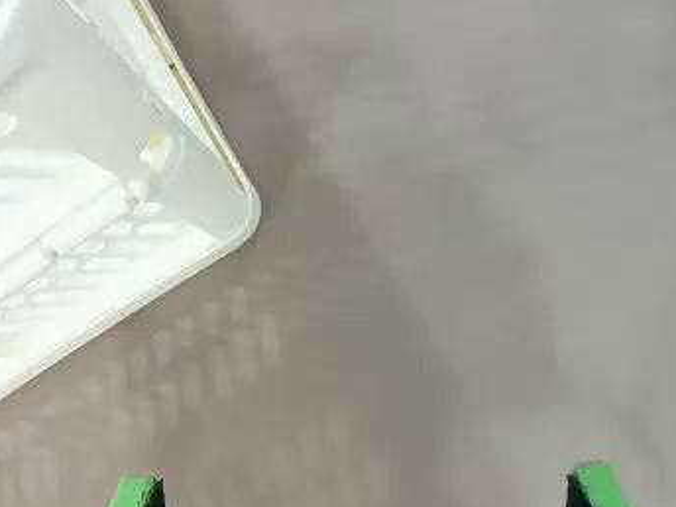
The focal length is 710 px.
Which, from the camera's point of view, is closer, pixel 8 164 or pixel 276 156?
pixel 8 164

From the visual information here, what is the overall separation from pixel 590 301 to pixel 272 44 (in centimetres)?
15.8

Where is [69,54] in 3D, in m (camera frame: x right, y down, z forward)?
(-0.050, -0.038, 0.124)

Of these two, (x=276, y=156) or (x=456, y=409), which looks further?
(x=276, y=156)

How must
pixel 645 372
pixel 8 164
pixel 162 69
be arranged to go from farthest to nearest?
pixel 162 69 → pixel 645 372 → pixel 8 164

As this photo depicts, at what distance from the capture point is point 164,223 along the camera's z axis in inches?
8.35

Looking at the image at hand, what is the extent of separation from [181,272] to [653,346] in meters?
0.173

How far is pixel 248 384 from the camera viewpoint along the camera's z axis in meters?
0.257

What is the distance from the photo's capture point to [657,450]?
0.757 feet

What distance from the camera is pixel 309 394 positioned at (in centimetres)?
25.3

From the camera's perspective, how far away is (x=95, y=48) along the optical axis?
0.135 meters

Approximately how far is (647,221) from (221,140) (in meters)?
0.163

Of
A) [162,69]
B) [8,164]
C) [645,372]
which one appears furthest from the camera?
[162,69]

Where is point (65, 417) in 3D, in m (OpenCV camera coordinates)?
(-0.109, 0.064, 0.265)

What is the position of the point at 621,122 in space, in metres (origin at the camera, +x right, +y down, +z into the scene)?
(0.107, -0.050, 0.253)

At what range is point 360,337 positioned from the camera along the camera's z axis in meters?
0.254

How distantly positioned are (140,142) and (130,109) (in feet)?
0.038

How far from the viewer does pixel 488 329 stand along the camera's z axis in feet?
0.812

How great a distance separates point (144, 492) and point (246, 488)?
13.2 cm

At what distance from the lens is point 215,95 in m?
0.279

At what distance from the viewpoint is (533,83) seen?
0.854ft

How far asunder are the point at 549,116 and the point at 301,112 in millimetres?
94

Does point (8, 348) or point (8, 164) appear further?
point (8, 348)
